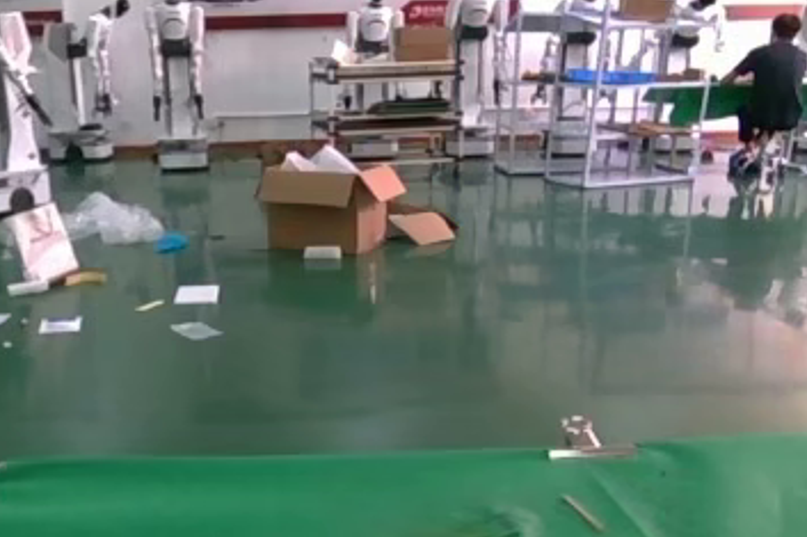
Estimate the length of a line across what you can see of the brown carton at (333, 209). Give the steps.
Actual span ≈ 59.5 cm
Opposite edges: (266, 211), (385, 208)
Apparent span = √((385 - 266)² + (211 - 208)²) = 119 px
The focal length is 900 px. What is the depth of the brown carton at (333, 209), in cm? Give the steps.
Distance = focal length × actual span / apparent span = 900 × 59.5 / 119 = 450.0 cm
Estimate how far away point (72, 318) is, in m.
3.714
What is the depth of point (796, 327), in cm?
341.4
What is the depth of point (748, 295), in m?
3.758
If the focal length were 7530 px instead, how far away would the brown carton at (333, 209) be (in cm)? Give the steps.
Distance = focal length × actual span / apparent span = 7530 × 59.5 / 119 = 3765.0 cm
